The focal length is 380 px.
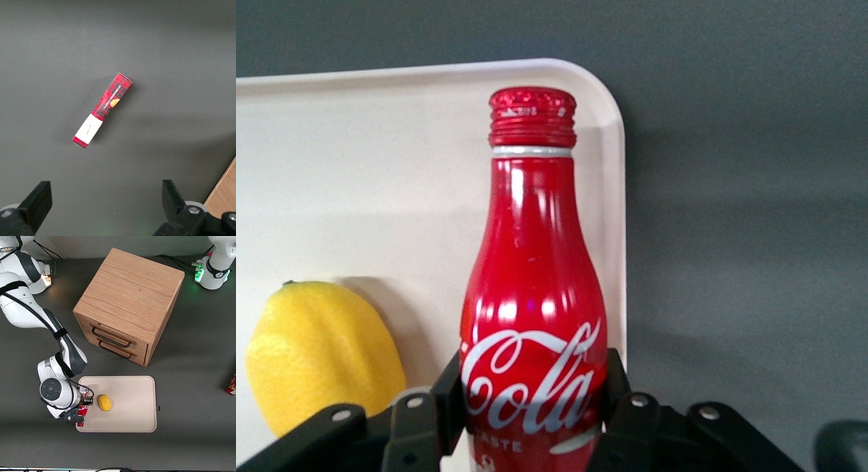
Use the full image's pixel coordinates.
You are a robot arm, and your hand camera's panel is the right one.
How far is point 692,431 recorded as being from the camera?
0.321 ft

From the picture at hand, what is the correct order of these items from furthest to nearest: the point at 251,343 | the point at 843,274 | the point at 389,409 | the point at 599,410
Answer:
the point at 843,274 → the point at 251,343 → the point at 599,410 → the point at 389,409

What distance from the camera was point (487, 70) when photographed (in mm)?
176

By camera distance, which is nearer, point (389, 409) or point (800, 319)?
point (389, 409)

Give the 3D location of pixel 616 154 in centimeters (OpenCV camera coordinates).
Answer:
(2.7, -3.7, 17.4)

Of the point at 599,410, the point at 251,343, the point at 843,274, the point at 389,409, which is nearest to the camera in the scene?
the point at 389,409

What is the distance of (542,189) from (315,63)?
150 millimetres

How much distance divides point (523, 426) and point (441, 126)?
0.455 ft

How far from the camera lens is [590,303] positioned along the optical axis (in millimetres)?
125

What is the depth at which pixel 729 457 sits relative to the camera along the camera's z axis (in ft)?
0.275

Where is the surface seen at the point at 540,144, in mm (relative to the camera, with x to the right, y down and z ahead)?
(-5, -29, 119)

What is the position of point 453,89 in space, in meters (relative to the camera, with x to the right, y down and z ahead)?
(-0.050, -0.071, 0.181)

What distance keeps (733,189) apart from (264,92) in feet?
0.769

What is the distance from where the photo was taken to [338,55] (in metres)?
0.185

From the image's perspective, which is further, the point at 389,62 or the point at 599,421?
the point at 389,62

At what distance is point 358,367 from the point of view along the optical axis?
0.500 ft

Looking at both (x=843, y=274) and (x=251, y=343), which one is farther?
(x=843, y=274)

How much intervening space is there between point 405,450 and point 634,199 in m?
0.138

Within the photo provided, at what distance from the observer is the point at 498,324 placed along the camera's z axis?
11.8 centimetres

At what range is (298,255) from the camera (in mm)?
196

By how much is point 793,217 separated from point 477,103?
15.9 centimetres

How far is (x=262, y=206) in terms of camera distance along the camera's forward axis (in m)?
0.195

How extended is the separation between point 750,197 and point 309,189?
0.217 metres
